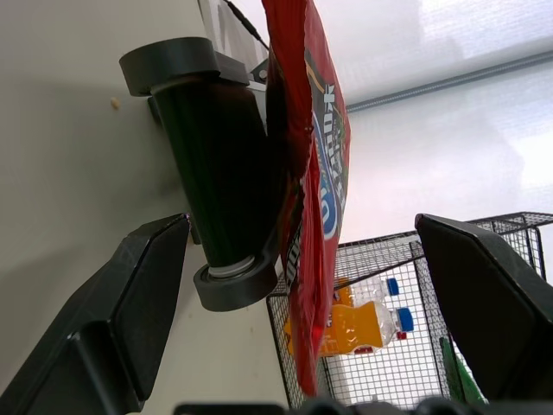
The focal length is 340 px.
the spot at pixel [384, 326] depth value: 41 centimeters
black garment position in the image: not in the image
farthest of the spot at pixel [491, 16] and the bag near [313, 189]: the spot at pixel [491, 16]
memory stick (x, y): not in this picture
